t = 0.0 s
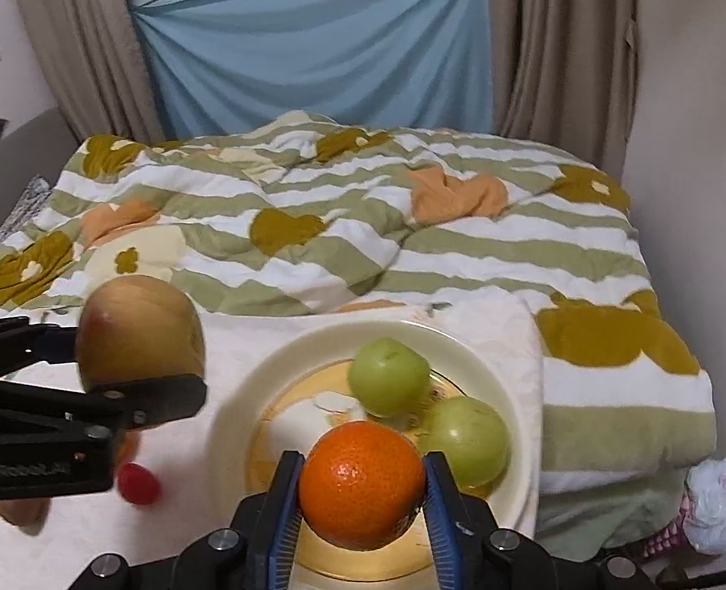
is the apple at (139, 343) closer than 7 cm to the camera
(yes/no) no
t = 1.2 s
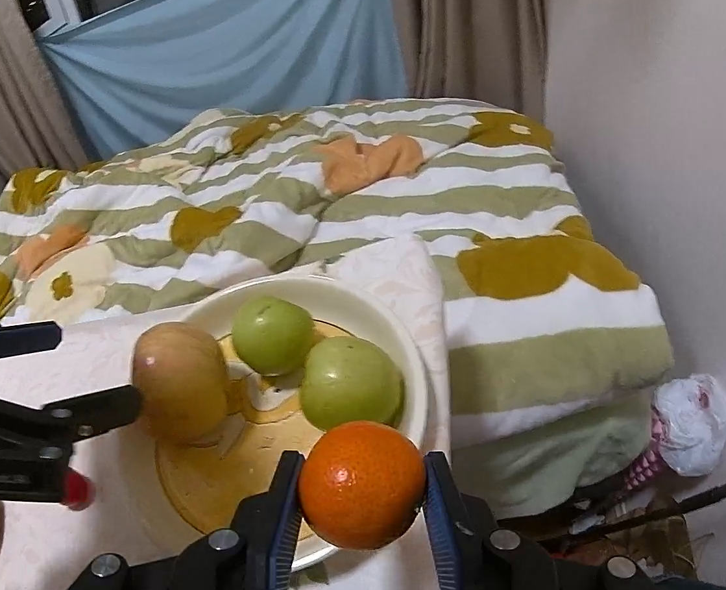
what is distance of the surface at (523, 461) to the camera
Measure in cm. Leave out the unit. 44
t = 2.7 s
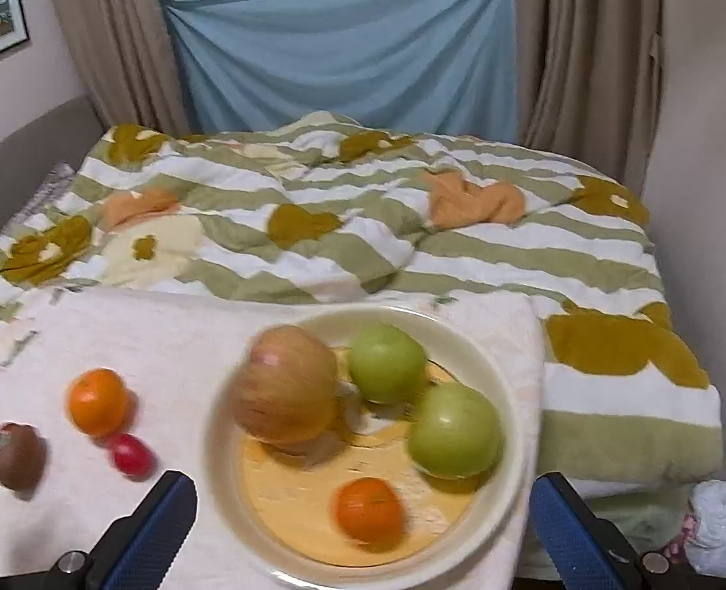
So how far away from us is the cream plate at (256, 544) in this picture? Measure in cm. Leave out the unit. 18
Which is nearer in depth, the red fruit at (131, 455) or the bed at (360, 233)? red fruit
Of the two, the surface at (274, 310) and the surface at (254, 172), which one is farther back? surface at (254, 172)
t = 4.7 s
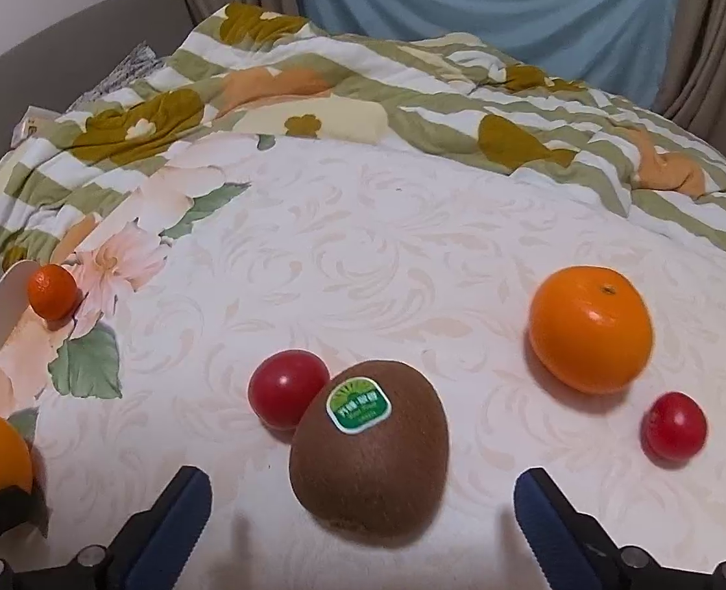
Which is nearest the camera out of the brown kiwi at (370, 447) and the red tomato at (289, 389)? brown kiwi
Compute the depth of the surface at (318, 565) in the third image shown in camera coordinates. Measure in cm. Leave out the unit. 18
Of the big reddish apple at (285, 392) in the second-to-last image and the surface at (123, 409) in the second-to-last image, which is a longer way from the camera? surface at (123, 409) in the second-to-last image
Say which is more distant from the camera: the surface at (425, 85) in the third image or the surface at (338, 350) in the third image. surface at (425, 85) in the third image
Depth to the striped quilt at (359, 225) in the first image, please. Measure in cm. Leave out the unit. 69
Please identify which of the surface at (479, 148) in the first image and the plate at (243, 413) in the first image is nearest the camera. plate at (243, 413) in the first image
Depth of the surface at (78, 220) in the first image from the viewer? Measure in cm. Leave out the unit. 88
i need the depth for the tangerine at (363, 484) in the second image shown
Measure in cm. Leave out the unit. 9
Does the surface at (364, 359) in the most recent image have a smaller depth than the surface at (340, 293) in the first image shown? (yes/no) yes
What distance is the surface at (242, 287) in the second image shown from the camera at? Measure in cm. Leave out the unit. 28
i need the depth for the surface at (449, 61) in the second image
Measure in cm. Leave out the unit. 110
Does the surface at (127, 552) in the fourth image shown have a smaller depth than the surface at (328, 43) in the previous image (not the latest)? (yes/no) yes
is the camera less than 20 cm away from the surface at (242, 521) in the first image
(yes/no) yes
